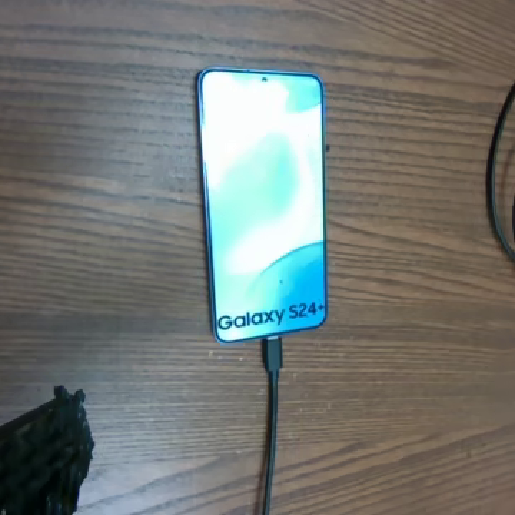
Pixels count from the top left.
The longest side of the phone @ (x=259, y=106) is approximately 15.7cm.
The phone @ (x=259, y=106) has a width of 7.3cm.
